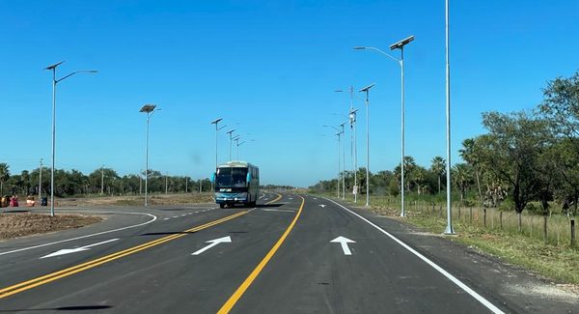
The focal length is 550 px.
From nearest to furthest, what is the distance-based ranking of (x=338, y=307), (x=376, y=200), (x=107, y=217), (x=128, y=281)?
(x=338, y=307) → (x=128, y=281) → (x=107, y=217) → (x=376, y=200)

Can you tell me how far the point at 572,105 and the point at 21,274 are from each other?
39.2 metres

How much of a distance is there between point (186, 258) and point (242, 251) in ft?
6.33

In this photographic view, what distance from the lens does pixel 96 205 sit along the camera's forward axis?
58094 millimetres

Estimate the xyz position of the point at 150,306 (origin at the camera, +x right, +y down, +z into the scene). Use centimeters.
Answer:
(-205, 219, 814)

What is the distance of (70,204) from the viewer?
59781 mm

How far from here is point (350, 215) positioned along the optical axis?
34656 millimetres

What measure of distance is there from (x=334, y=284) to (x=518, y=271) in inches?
183

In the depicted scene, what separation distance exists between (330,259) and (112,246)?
7235mm

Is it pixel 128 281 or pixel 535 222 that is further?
pixel 535 222

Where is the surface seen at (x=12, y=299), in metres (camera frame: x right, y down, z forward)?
(-4.41, 2.25, 8.82)

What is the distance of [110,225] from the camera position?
90.7 feet

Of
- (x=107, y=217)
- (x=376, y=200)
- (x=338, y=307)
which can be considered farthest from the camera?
(x=376, y=200)

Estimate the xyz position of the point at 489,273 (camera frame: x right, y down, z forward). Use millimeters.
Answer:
(4206, 2453, 11656)

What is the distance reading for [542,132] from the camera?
51312 millimetres

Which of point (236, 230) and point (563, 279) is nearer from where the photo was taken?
point (563, 279)

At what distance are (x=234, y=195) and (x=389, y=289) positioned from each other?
1375 inches

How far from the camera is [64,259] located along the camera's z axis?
14117 mm

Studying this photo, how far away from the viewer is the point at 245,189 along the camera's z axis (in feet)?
145

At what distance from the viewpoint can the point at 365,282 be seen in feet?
34.0

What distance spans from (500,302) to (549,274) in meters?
3.88

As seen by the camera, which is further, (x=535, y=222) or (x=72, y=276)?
(x=535, y=222)

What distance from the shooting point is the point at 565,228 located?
2217 cm
